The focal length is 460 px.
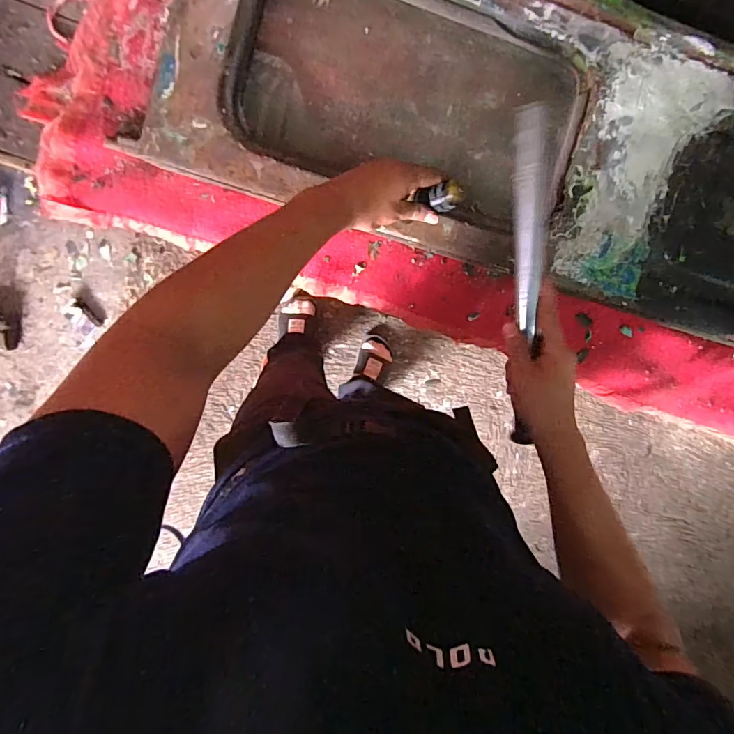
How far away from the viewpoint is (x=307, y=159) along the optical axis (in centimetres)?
59.6

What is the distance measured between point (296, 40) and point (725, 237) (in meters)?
0.654

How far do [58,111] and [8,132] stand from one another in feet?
0.267

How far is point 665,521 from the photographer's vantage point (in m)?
1.436

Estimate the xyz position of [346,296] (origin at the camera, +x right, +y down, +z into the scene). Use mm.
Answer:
(-24, -109, 695)

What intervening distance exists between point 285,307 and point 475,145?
0.809m

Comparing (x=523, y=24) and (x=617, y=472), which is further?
(x=617, y=472)

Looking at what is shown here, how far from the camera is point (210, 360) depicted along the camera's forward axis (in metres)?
0.370

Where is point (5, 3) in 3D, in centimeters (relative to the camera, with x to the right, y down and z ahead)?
(-45.9, -47.4, 63.5)

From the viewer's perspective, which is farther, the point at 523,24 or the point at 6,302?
the point at 6,302

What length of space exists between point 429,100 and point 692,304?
0.477 metres

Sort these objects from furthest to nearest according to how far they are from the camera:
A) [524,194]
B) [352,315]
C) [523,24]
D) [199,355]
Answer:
1. [352,315]
2. [523,24]
3. [524,194]
4. [199,355]

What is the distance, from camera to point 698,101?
1.799ft

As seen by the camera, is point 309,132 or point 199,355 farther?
point 309,132

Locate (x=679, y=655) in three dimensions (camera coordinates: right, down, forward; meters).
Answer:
(0.262, 0.239, 0.372)

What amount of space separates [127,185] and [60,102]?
125mm

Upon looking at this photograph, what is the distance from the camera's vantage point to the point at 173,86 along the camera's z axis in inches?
22.66

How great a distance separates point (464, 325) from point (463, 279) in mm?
71

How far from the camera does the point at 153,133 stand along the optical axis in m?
0.586

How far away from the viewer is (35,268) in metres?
1.435

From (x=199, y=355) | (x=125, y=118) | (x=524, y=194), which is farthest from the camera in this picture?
(x=125, y=118)

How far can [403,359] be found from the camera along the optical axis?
1.372 metres

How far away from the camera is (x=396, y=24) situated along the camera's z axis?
563 mm
